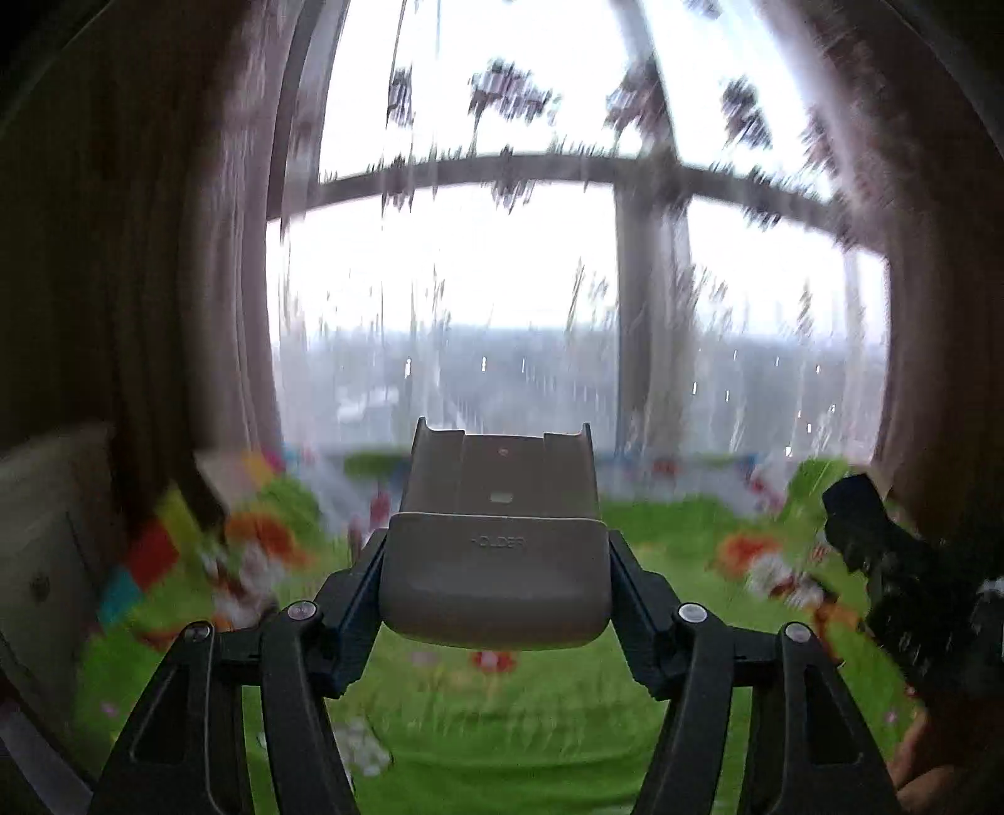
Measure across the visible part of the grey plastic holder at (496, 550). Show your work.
True size ~ 5.4 cm
Edges: (388, 531), (607, 539)
Size in pixels = sqrt((607 - 388)**2 + (539 - 531)**2) = 219 px
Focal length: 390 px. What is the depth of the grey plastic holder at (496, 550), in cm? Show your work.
Depth = focal length * true size / size in pixels = 390 * 5.4 / 219 = 9.6 cm
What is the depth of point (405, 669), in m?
0.266
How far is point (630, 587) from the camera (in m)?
0.085
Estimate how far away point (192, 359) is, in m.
0.372
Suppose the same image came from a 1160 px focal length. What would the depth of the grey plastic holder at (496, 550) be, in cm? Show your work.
Depth = focal length * true size / size in pixels = 1160 * 5.4 / 219 = 28.6 cm
